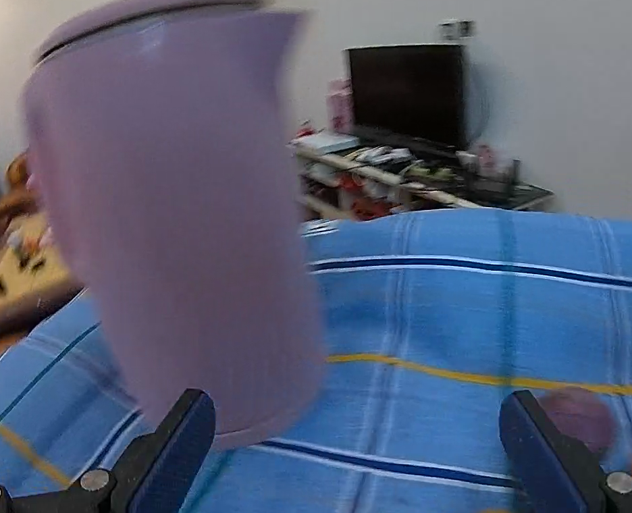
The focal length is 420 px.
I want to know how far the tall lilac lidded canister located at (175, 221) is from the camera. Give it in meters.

0.161 meters

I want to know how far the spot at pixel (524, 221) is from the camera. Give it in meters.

0.286 meters

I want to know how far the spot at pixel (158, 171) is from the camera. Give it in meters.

0.151 meters

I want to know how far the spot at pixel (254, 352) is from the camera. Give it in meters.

0.199 meters

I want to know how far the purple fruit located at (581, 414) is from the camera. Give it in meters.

0.144 meters

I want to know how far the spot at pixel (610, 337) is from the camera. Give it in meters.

0.216 meters

